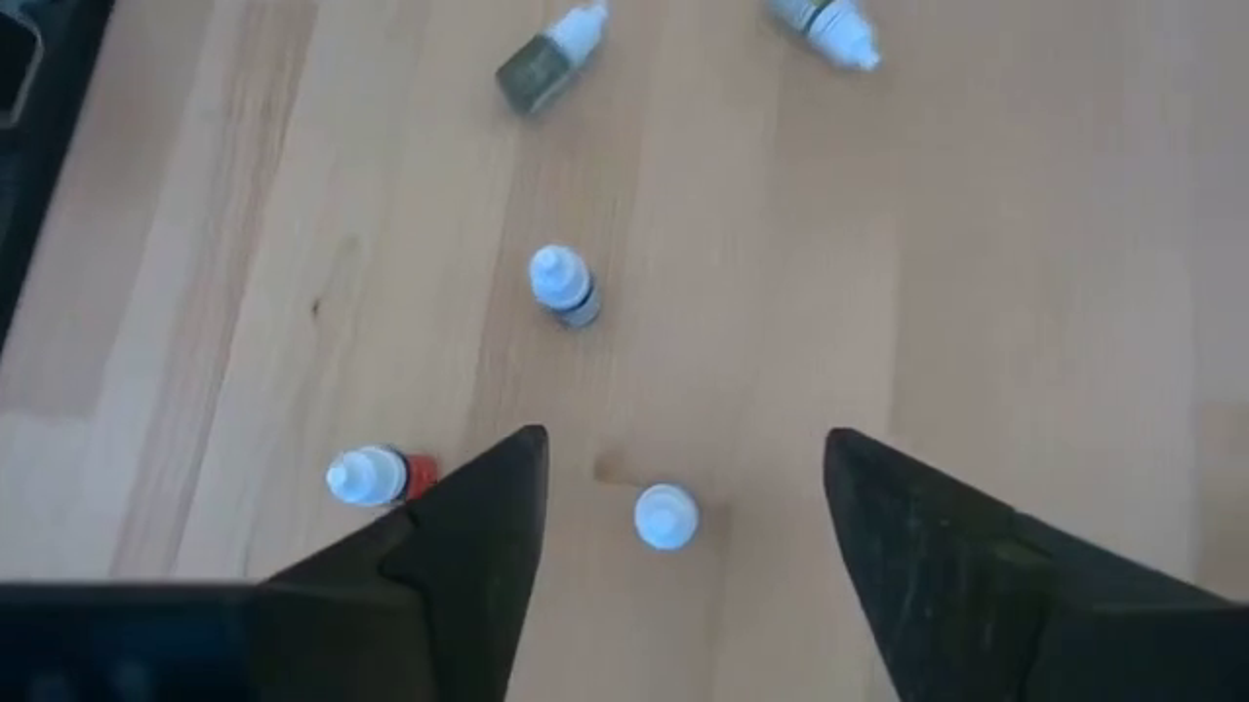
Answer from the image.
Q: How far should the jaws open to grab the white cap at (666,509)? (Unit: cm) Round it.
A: About 2 centimetres.
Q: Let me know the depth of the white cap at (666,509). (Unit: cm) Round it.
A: 18 centimetres from the camera.
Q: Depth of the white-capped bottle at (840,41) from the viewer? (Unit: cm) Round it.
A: About 22 centimetres from the camera.
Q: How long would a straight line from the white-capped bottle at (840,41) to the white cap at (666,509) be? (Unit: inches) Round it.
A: I get 7 inches.
